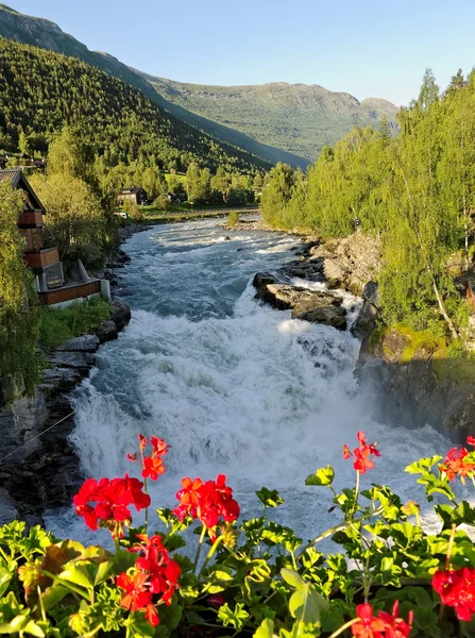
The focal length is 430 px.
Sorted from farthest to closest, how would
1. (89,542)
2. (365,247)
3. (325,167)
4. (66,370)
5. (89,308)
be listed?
1. (325,167)
2. (365,247)
3. (89,308)
4. (66,370)
5. (89,542)

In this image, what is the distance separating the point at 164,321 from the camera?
29469mm

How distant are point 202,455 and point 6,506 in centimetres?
735

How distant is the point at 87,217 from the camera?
34.1m

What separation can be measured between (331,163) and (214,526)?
2620 inches

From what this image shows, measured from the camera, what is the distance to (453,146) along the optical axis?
76.6 ft

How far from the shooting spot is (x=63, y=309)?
2645 centimetres

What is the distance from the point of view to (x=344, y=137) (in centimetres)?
6103

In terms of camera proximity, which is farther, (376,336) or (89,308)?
(89,308)

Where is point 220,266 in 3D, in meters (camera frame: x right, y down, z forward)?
(-1.90, -5.87, 47.84)

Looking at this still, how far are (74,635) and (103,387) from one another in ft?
58.8

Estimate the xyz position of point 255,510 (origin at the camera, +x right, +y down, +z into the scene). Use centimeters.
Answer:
(61, 645, 1441)

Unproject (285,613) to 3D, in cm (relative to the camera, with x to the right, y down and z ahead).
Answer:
(40, 249, 363)

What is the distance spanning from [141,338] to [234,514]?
2325cm

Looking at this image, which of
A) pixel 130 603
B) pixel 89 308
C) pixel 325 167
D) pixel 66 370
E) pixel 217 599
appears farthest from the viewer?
pixel 325 167

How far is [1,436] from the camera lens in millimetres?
15586

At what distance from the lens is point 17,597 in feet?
11.7

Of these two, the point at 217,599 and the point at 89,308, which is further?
the point at 89,308

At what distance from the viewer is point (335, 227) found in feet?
184

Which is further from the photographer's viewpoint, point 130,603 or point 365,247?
point 365,247

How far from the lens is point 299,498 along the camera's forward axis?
49.1ft

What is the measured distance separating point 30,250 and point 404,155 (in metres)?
22.4

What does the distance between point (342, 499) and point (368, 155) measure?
164 ft
